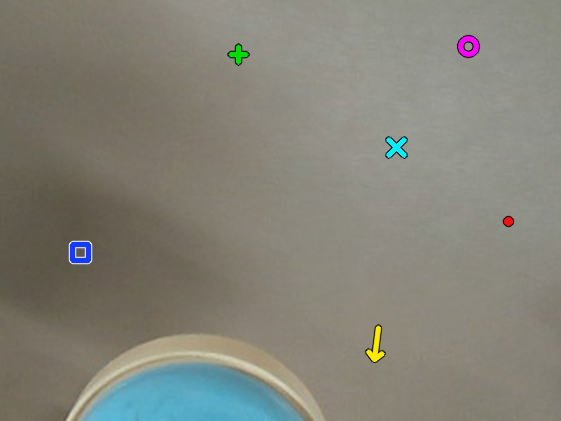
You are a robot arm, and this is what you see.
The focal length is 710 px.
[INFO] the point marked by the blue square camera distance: 311 mm
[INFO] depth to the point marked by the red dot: 322 mm
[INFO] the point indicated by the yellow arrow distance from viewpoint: 330 mm
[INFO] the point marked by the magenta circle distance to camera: 306 mm
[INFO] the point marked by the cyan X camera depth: 312 mm
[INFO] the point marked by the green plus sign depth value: 300 mm
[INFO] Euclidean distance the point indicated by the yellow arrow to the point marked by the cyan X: 98 mm
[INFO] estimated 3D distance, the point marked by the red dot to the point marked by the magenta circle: 78 mm
